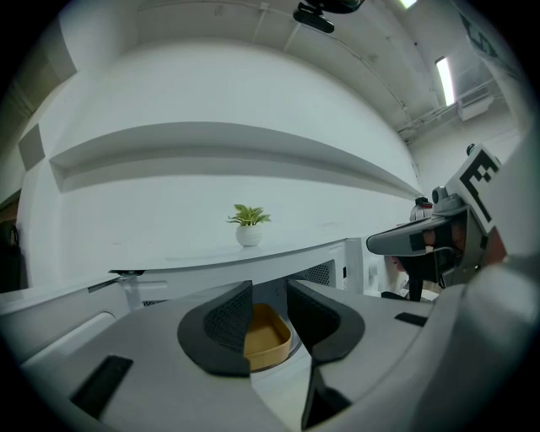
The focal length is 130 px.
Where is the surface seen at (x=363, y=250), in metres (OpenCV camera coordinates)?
(0.176, 0.062, 0.205)

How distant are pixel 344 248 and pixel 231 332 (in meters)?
0.235

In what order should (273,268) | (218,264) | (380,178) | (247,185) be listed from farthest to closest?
(380,178) → (247,185) → (273,268) → (218,264)

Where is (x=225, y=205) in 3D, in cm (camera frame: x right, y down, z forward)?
(-19.0, -5.2, 53.1)

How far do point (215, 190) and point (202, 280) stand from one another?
48.4cm

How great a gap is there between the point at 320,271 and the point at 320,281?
0.073 ft

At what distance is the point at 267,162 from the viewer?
2.108 feet

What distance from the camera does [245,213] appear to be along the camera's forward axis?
0.273 meters

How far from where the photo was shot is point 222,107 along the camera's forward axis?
42.8cm

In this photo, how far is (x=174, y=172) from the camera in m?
0.468

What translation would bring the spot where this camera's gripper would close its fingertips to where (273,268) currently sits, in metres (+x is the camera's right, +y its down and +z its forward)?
(-0.003, 0.010, 0.040)

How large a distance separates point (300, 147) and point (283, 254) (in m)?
0.655

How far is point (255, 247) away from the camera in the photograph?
0.271 metres

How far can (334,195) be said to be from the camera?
0.785 m

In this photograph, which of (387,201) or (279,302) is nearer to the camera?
(279,302)

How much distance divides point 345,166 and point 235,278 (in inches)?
42.10

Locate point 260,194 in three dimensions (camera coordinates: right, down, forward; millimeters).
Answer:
(-45, -110, 598)

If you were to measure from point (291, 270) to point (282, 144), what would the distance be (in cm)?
62.7

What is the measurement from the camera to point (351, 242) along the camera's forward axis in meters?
0.220

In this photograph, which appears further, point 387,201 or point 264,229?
point 387,201

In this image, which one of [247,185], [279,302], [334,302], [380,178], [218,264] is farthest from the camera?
[380,178]

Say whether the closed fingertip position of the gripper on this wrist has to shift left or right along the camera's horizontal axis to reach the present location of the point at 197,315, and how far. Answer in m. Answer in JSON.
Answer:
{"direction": "left", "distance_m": 0.045}

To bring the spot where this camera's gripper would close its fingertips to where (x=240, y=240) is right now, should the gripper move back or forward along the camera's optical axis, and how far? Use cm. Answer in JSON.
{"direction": "forward", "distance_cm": 15.0}

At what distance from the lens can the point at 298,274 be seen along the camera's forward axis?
0.976 feet

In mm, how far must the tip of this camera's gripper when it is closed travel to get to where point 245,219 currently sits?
180

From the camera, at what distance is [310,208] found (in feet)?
2.262

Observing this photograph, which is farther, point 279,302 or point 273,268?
point 279,302
